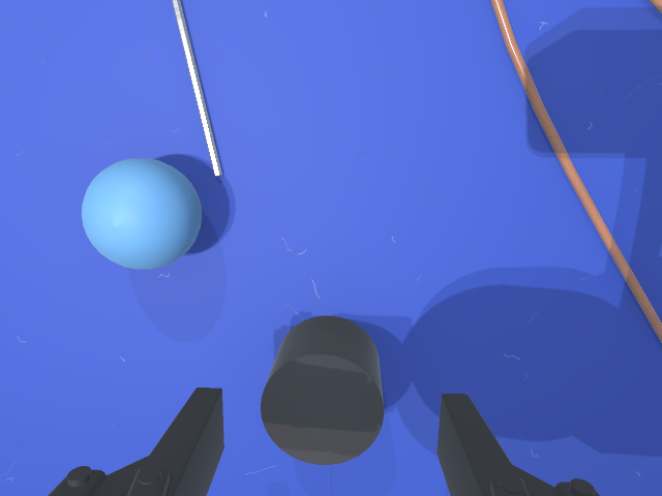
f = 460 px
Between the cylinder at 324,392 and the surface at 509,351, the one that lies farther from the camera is the surface at 509,351.
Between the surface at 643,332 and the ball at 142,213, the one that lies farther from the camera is the surface at 643,332.
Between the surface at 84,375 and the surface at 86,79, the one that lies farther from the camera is the surface at 84,375.
